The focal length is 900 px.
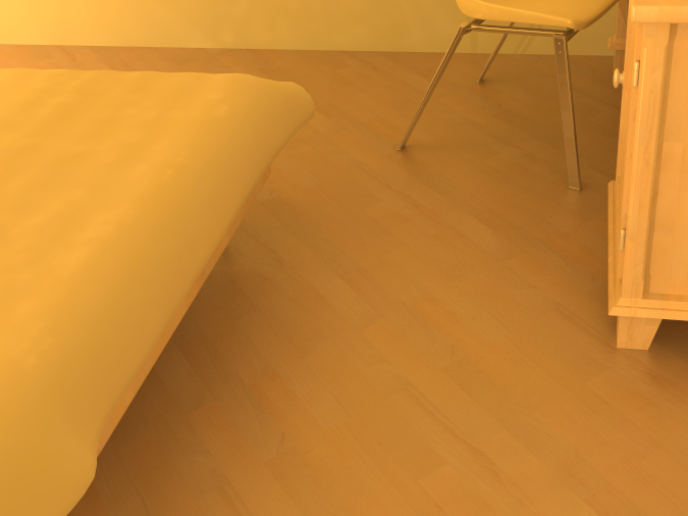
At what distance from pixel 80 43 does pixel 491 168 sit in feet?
5.92

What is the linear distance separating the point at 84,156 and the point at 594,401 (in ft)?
3.51

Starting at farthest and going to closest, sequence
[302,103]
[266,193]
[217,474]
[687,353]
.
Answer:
1. [266,193]
2. [302,103]
3. [687,353]
4. [217,474]

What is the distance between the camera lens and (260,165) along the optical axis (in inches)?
75.4

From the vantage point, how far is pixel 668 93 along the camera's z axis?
1472 millimetres

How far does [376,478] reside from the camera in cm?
159

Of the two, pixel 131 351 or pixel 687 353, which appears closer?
pixel 131 351

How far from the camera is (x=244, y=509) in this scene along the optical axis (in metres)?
1.57

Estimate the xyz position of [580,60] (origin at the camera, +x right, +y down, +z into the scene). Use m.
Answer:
(0.79, -0.66, 2.93)

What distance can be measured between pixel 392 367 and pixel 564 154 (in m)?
0.94

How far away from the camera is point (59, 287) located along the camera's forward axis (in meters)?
1.40

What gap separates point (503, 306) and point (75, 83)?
1067 mm

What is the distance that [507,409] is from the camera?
66.2 inches

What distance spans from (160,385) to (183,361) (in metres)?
0.08

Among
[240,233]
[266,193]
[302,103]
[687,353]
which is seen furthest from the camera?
[266,193]

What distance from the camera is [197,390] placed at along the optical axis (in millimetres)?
1818

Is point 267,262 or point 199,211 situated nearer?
point 199,211

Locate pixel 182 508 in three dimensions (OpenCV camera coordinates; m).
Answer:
(-0.27, 0.42, 1.58)

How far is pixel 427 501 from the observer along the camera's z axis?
5.03 feet

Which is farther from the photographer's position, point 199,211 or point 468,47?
point 468,47

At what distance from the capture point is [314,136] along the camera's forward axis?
266cm

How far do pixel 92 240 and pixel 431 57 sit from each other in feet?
5.99

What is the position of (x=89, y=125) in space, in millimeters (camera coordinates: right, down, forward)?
(-513, -267, 1857)
